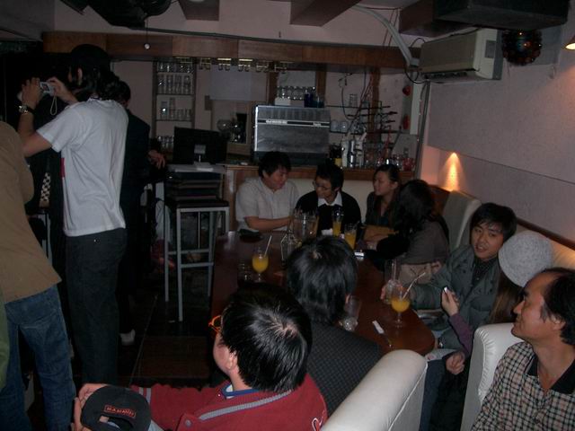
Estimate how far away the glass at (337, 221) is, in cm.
353.4
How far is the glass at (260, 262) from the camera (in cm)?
268.0
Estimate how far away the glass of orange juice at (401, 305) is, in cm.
222.2
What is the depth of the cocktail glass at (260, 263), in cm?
268.0
